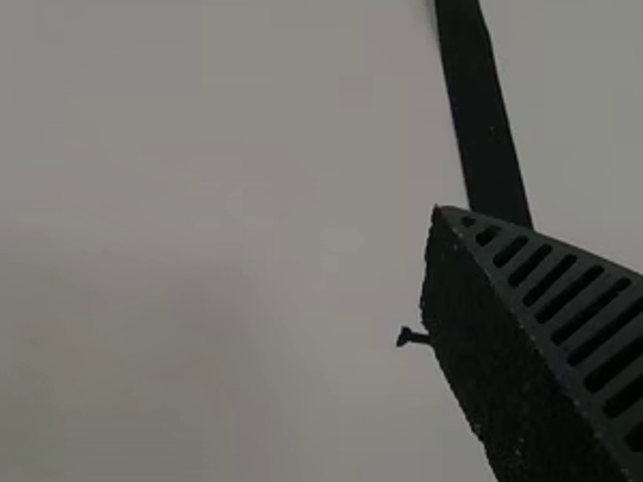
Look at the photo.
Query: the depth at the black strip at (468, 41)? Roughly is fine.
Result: 17 inches
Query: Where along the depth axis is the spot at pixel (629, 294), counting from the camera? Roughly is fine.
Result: 4 inches
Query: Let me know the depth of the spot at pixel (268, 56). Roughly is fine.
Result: 16 inches
